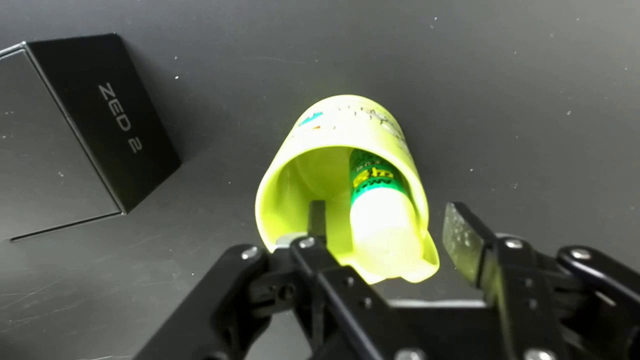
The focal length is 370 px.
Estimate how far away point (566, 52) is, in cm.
23.1
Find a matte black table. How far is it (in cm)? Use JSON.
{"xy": [525, 75], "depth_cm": 24.0}
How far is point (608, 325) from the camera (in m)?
0.109
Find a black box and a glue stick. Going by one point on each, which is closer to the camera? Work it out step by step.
Black box: at (90, 125), depth ≈ 20.9 cm
Glue stick: at (383, 210), depth ≈ 17.4 cm
Depths: 17.4 < 20.9
Closer to the camera: glue stick
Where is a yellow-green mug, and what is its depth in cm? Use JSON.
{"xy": [344, 125], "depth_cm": 18.6}
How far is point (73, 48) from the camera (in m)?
0.209
